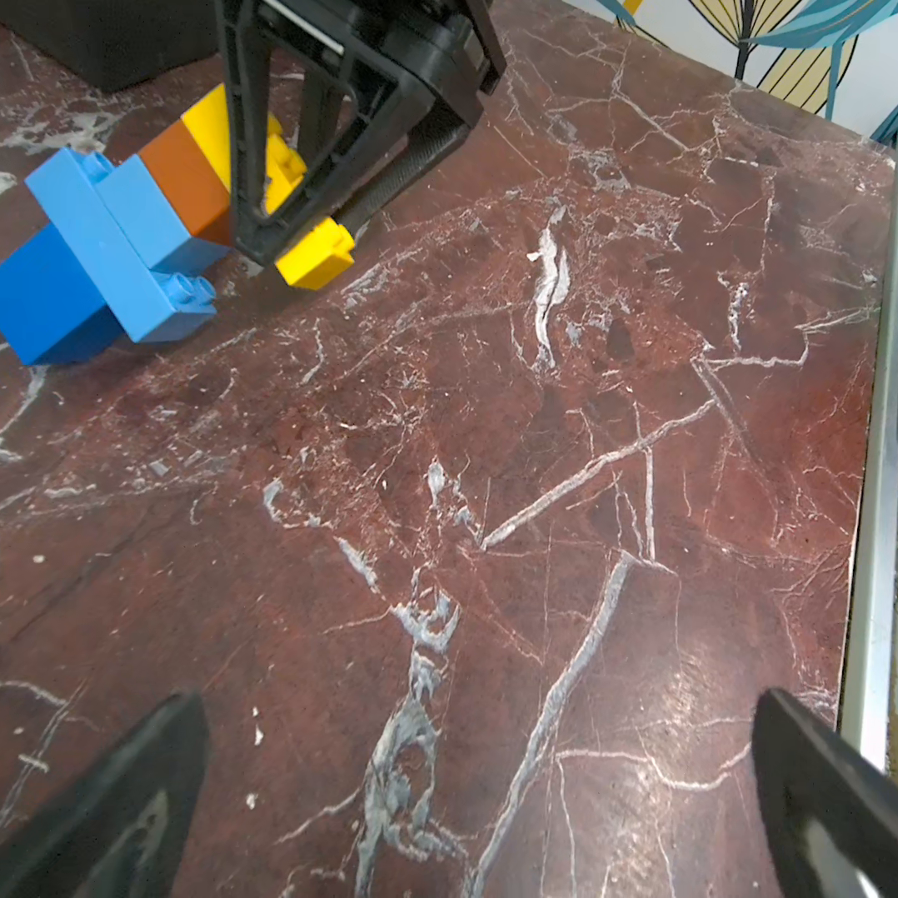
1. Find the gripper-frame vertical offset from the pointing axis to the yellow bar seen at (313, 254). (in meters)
Shift 0.038 m up.
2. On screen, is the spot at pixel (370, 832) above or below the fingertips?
In the photo, the spot at pixel (370, 832) is below the fingertips.
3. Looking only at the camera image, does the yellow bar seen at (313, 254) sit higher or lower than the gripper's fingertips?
The yellow bar seen at (313, 254) is higher in the camera image.
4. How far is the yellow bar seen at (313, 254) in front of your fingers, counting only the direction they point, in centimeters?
About 14.2 cm, forward only.
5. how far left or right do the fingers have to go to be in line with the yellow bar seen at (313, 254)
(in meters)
About 0.059 m left, I think.
